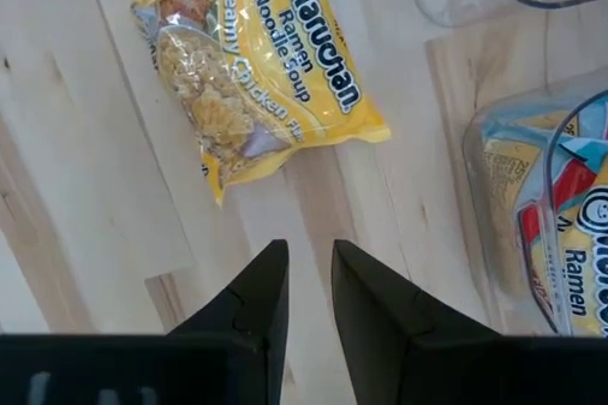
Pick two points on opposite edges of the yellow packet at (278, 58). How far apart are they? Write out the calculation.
Actual size ≈ 10.5 cm
Edges: (181, 103), (339, 30)
Size in pixels = √((339 - 181)² + (103 - 30)²) = 174 px
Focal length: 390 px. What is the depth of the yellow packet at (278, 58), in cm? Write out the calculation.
Depth = focal length · actual size / size in pixels = 390 · 10.5 / 174 = 23.5 cm
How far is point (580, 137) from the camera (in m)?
0.211
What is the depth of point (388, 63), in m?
0.263
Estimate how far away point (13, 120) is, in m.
0.273
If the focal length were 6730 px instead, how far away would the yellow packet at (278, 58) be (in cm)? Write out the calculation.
Depth = focal length · actual size / size in pixels = 6730 · 10.5 / 174 = 406.1 cm
